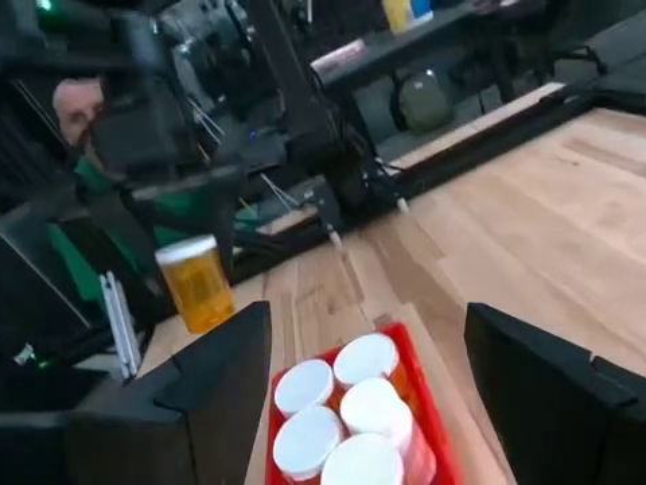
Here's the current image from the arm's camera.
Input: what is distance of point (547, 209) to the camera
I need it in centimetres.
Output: approx. 46.2 cm
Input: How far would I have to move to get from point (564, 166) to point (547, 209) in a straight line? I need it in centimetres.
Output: approx. 9.3 cm
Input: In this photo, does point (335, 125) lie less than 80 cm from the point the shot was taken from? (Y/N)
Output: Y
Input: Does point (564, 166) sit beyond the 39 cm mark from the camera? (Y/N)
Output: Y
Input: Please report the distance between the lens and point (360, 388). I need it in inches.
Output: approx. 10.7 in
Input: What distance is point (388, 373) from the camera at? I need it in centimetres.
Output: approx. 28.0 cm
